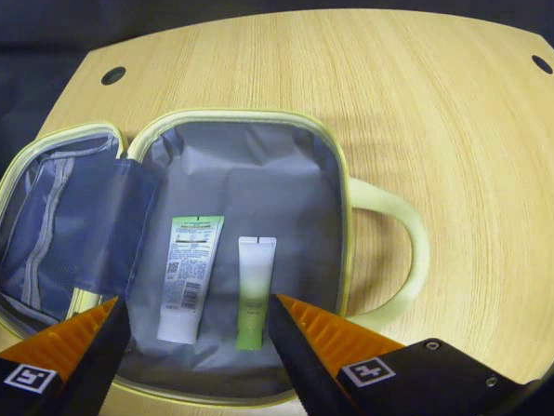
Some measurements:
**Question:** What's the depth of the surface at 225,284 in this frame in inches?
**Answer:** 10.9 inches

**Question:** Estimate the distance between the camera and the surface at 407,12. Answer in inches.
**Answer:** 17.1 inches

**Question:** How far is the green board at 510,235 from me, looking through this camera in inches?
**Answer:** no green board in view

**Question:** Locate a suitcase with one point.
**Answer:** 234,205

